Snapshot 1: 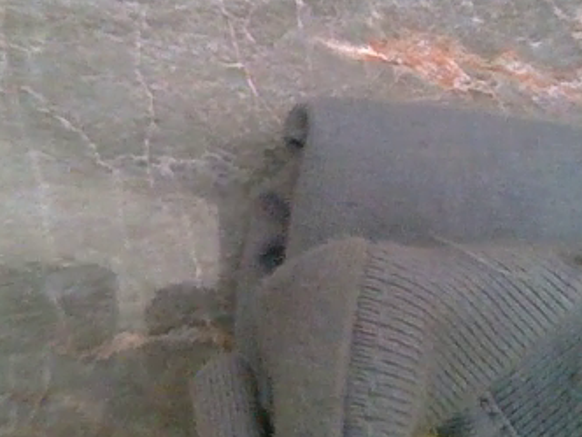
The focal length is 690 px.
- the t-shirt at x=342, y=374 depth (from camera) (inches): 2.9
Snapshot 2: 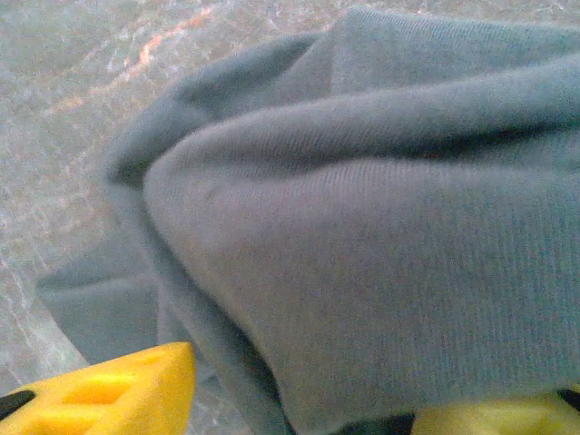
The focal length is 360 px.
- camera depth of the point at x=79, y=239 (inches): 9.9
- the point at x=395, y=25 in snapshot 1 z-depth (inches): 5.4
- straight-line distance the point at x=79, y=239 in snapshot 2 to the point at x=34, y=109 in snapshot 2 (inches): 4.7
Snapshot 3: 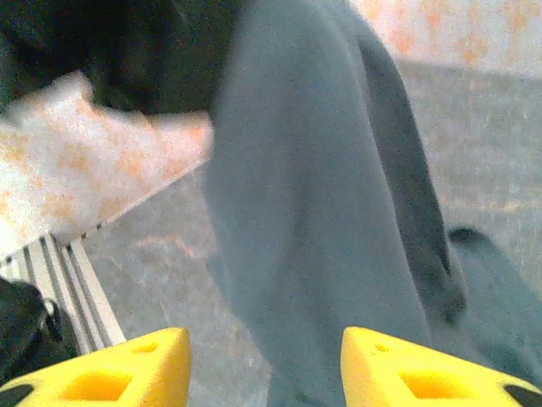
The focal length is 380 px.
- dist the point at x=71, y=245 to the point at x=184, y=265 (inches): 9.5
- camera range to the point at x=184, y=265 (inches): 19.7
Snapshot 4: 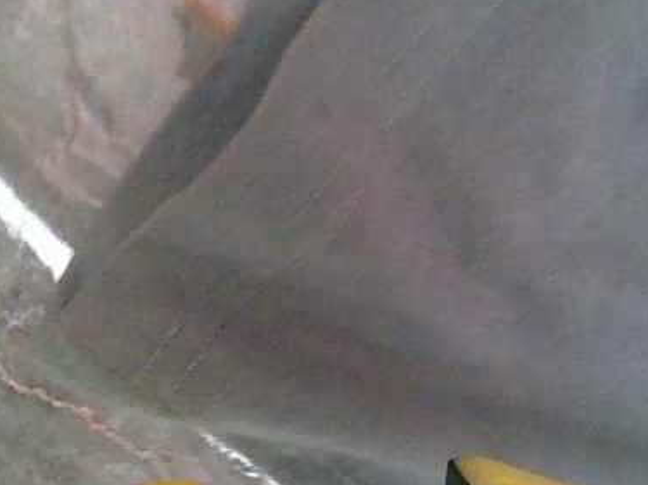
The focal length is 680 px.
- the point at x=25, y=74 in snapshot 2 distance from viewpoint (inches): 11.4
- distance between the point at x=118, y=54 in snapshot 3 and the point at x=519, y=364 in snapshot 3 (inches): 14.0
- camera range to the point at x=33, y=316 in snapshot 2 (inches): 9.1
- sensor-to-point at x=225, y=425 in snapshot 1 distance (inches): 3.1
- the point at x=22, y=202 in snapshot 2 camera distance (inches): 10.0
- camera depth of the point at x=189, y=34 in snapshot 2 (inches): 13.0
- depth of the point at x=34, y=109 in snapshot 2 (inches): 11.0
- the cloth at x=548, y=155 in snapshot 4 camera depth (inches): 4.5
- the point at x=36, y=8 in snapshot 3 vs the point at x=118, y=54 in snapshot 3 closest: point at x=36, y=8 in snapshot 3
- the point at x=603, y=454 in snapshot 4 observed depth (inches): 5.2
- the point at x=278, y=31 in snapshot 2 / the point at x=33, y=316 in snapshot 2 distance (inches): 12.5
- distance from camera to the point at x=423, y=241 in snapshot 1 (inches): 4.9
